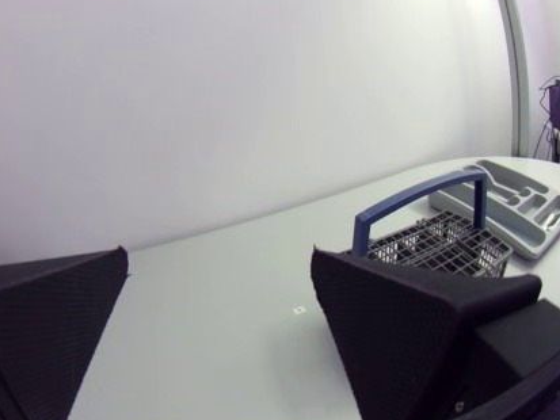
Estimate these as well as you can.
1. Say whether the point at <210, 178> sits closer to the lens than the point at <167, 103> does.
nope
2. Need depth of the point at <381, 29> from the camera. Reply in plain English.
0.77 metres from the camera.
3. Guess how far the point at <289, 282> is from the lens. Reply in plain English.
Close to 0.56 metres.
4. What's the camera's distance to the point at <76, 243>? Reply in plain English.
That's 0.69 metres.
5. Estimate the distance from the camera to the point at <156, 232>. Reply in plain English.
Its depth is about 0.76 metres.
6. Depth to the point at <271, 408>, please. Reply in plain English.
That's 0.33 metres.
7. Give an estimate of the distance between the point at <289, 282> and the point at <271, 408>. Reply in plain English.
Just about 0.26 metres.
